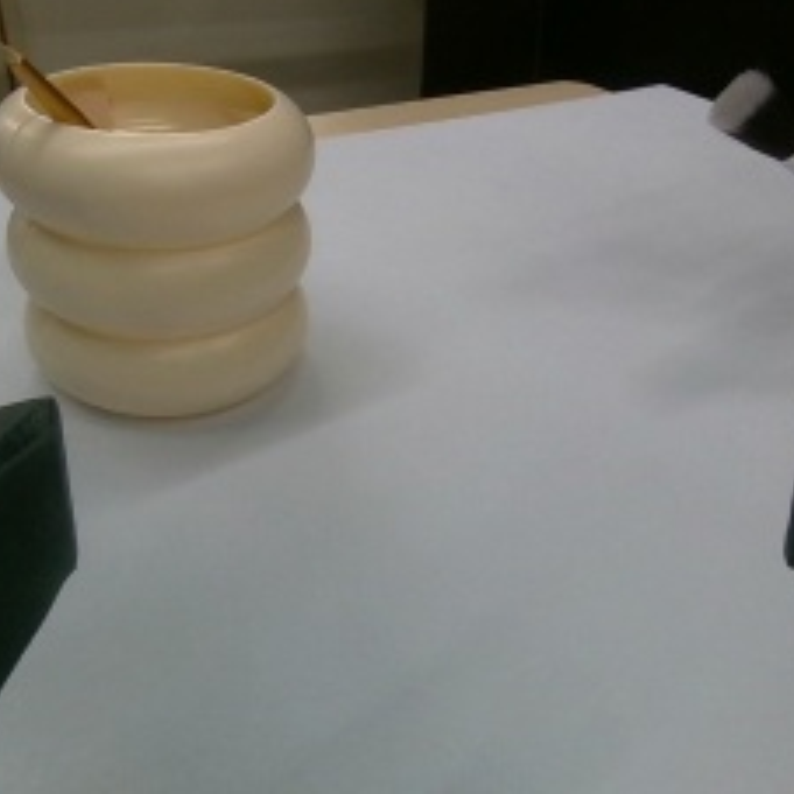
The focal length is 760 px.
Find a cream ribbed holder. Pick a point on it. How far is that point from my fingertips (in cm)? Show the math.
Where the fingertips would meet: pixel (418, 424), depth: about 11.4 cm
Cream ribbed holder: pixel (159, 236), depth: about 21.9 cm
Ahead = object depth - fingertip depth = 21.9 - 11.4 = 10.5 cm
Right of the fingertips: about -6.6 cm
Down from the fingertips: about -4.7 cm
Distance = sqrt(ahead^2 + right^2 + down^2) = sqrt(10.5^2 + (-6.6)^2 + (-4.7)^2) = 13.3 cm
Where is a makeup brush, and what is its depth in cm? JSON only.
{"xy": [753, 117], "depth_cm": 27.2}
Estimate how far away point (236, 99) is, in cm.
27.2
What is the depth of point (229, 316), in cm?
24.5
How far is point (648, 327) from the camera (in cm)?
33.7
